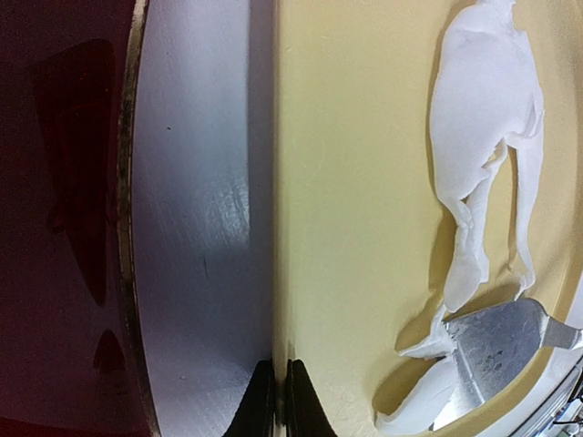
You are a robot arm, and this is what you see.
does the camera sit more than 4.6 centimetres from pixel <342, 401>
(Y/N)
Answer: Y
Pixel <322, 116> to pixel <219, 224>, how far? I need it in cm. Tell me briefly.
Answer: Straight-line distance, pixel <322, 116> to pixel <219, 224>: 3.8 centimetres.
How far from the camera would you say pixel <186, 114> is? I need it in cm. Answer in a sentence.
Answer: From where the picture was taken, pixel <186, 114> is about 6.7 centimetres away.
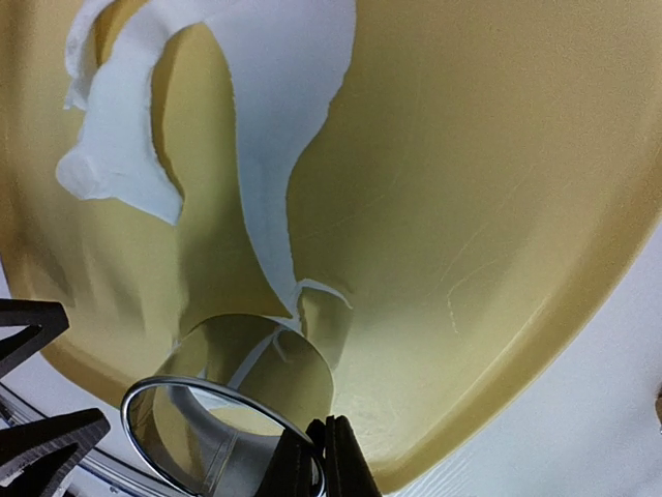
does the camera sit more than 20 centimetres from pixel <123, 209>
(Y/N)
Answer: N
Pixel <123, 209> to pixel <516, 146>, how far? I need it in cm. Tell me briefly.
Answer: Straight-line distance, pixel <123, 209> to pixel <516, 146>: 11.8 centimetres.
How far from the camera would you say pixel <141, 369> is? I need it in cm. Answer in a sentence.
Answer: From where the picture was taken, pixel <141, 369> is about 15.4 centimetres away.
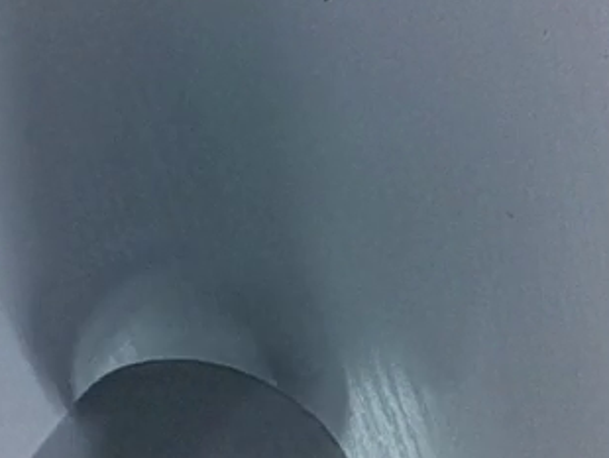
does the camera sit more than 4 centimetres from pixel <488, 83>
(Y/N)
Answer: Y
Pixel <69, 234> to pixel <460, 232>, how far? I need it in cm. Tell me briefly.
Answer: Straight-line distance, pixel <69, 234> to pixel <460, 232>: 6.6 centimetres.
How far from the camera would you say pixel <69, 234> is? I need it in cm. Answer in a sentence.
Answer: From where the picture was taken, pixel <69, 234> is about 11.3 centimetres away.
